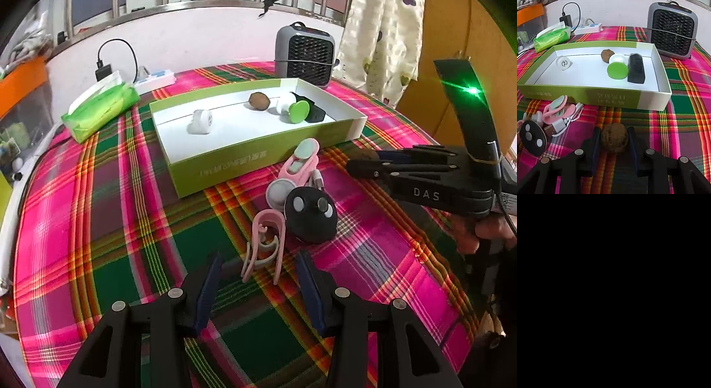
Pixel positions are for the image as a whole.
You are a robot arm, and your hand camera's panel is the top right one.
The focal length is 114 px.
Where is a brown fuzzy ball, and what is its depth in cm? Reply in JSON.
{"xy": [614, 139], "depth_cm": 10.0}
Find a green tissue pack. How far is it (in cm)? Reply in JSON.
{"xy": [551, 38], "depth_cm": 30.3}
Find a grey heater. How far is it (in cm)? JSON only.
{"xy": [672, 33], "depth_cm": 18.6}
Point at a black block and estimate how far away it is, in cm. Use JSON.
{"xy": [636, 68], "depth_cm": 17.0}
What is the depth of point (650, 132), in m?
0.127
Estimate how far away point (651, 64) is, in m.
0.212
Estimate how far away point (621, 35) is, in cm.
33.9
